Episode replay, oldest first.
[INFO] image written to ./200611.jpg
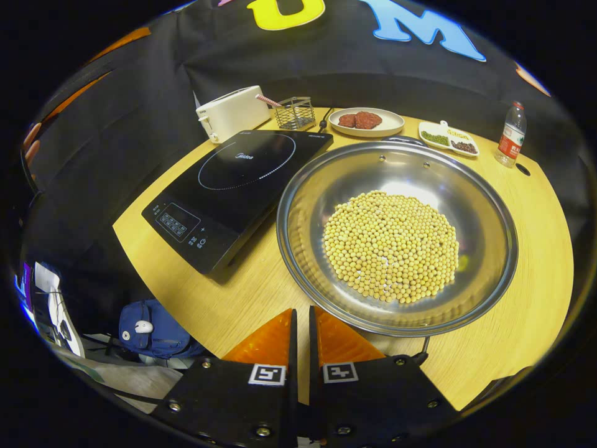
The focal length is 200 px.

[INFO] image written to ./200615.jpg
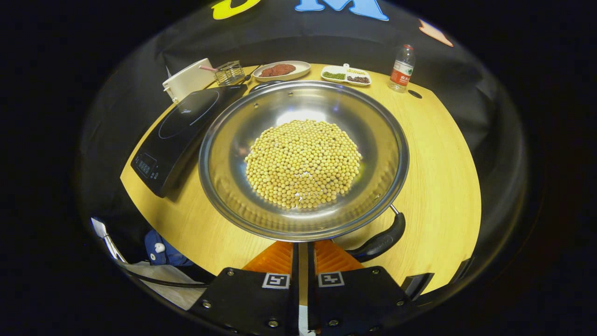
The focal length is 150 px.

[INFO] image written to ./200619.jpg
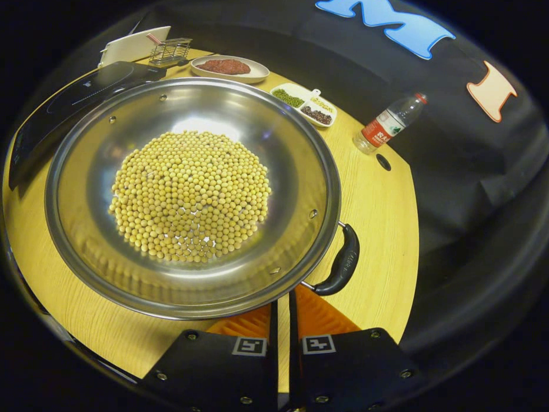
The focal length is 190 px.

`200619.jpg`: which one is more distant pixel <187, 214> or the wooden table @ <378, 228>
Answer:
wooden table @ <378, 228>
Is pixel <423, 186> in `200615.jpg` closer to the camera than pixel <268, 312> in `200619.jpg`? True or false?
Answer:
false
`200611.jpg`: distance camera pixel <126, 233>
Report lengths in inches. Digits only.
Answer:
14.7
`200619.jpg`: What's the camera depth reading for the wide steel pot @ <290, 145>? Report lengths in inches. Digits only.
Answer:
8.1
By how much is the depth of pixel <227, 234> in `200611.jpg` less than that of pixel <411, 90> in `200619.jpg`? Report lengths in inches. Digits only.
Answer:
2.7
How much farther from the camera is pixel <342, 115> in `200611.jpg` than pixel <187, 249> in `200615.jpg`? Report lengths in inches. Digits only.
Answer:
13.1
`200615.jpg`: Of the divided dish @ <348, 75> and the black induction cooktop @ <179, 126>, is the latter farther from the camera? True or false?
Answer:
false
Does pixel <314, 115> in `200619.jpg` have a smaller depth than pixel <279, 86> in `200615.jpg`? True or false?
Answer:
false
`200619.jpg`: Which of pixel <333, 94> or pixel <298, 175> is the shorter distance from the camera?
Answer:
pixel <298, 175>
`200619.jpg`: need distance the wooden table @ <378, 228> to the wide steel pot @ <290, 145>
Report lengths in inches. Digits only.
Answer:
8.2
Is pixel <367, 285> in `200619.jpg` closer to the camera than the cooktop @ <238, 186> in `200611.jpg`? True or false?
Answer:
true
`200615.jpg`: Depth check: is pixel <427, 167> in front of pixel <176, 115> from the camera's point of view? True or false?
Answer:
true
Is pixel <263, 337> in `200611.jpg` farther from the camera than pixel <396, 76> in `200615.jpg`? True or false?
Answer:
false
